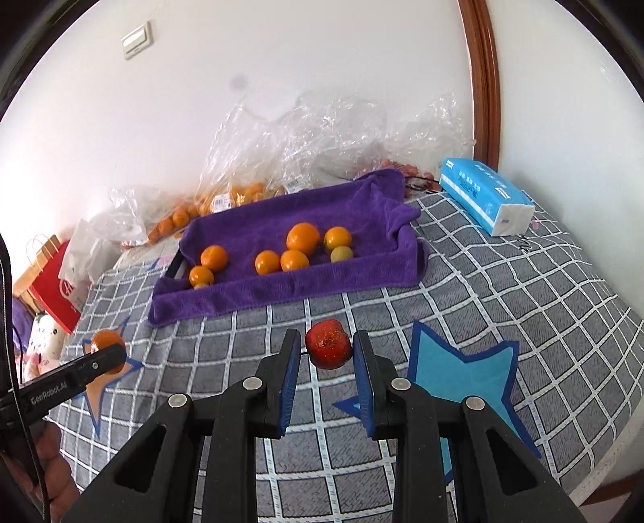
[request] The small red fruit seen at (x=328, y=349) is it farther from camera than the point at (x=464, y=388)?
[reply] No.
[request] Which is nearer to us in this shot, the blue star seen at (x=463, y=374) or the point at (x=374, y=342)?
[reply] That would be the blue star seen at (x=463, y=374).
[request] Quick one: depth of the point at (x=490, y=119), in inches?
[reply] Its depth is about 16.8 inches.
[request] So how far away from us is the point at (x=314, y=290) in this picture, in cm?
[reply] Roughly 26.5 centimetres from the viewpoint.
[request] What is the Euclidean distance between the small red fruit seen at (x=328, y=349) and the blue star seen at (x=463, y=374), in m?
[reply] Around 0.140 metres.
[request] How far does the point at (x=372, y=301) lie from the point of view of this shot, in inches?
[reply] Around 9.9 inches.
